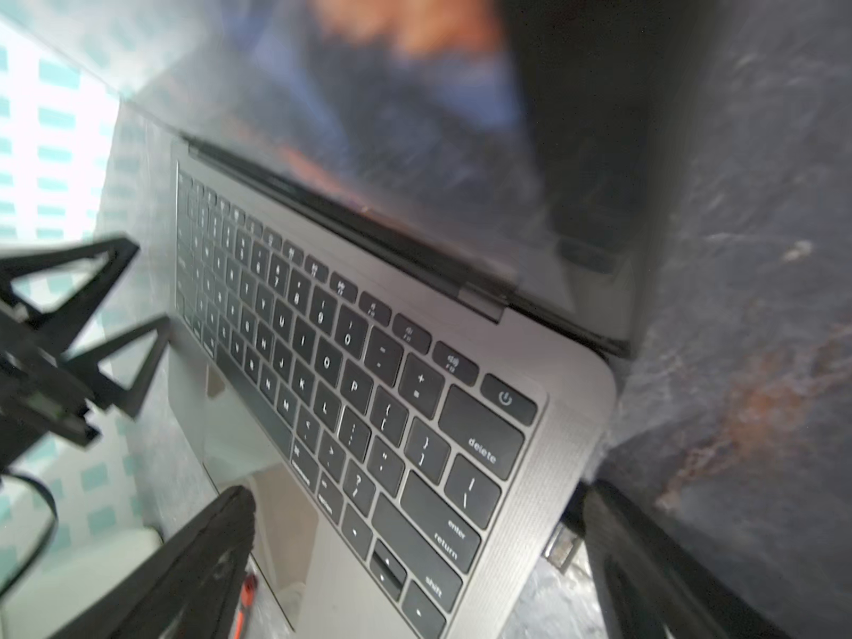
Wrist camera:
1. State the gripper-frame displacement from the fingertips to the wireless mouse receiver at (x=561, y=545). Measure in inches.
1.6 to the right, 0.6 down and 0.1 forward
